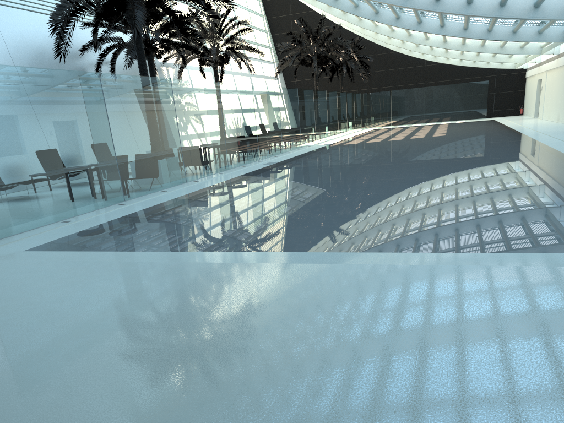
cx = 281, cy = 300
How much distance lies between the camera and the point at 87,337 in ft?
12.3

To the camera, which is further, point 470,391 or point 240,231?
point 240,231

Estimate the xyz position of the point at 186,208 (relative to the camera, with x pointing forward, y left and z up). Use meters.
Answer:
(9.44, 1.87, 1.82)

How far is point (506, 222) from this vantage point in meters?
6.18

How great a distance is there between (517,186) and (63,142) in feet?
27.5

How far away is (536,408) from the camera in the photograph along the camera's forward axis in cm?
240

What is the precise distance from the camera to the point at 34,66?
16.6 m

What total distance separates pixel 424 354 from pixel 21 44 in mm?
18662

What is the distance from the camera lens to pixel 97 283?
5058 mm

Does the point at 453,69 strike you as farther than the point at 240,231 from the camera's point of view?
Yes

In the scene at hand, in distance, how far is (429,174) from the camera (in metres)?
10.9

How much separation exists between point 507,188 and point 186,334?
7105mm

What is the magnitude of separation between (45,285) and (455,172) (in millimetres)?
9040

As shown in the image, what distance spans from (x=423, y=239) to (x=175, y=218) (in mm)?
4580

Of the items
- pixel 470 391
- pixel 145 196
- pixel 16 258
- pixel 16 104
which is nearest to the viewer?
pixel 470 391

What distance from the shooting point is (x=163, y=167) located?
480 inches

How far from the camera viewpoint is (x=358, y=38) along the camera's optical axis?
115 ft

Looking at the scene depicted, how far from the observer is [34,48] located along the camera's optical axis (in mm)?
16706

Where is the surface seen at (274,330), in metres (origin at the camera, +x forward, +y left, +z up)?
(3.55, 0.06, -0.22)

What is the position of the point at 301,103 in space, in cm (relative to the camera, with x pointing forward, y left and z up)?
(2292, -91, 943)

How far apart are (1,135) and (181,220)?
3139mm

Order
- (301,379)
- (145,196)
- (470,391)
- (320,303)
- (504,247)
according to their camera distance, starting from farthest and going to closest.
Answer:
(145,196) → (504,247) → (320,303) → (301,379) → (470,391)
